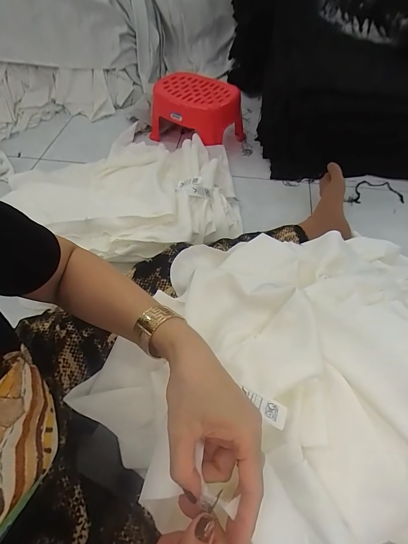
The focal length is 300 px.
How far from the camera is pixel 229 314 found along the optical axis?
1.366 feet

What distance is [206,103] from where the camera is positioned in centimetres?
79.0

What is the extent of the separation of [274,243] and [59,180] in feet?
1.904

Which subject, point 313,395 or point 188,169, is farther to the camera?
point 188,169

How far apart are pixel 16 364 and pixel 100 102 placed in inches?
39.65

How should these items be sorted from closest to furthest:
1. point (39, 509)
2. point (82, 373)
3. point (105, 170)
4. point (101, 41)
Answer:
point (39, 509) → point (82, 373) → point (105, 170) → point (101, 41)

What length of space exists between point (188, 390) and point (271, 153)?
90.9 centimetres

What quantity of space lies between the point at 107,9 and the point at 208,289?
980 millimetres

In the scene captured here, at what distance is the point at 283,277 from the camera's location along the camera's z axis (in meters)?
0.450

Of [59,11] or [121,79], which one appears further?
[121,79]

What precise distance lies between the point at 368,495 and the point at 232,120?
0.856 meters

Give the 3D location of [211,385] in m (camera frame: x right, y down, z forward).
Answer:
(0.006, 0.091, 0.241)

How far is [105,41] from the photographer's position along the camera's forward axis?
95.2cm

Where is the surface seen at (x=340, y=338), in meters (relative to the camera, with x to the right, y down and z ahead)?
(0.170, 0.083, 0.376)

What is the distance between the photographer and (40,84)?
97.3 centimetres

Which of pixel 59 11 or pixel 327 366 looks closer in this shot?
pixel 327 366

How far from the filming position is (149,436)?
363 millimetres

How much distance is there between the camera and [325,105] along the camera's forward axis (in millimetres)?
788

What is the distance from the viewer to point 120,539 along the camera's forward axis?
1.083ft

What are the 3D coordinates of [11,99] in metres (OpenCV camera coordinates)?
(-0.599, -0.537, 0.939)

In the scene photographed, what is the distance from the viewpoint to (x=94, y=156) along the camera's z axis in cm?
87.4

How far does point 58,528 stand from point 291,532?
24.9cm

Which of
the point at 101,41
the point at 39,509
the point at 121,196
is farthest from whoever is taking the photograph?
the point at 101,41
